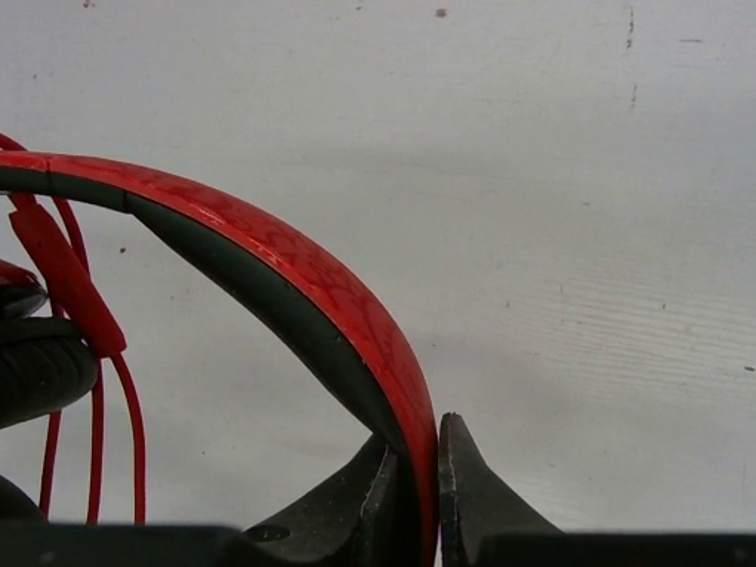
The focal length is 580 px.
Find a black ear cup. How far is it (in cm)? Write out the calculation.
Position in the image: (37, 366)
Edge pixels: (36, 319), (36, 416)
Size in the image = 416 - 319 = 97 px
Physical size ≈ 2.4 cm
Distance from the camera = focal length × physical size / size in the image = 580 × 2.4 / 97 = 14.4 cm
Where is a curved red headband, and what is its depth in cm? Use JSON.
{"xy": [326, 282], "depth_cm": 10.9}
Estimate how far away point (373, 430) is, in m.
0.118
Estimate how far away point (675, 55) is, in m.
0.302
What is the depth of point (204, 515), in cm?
37.9
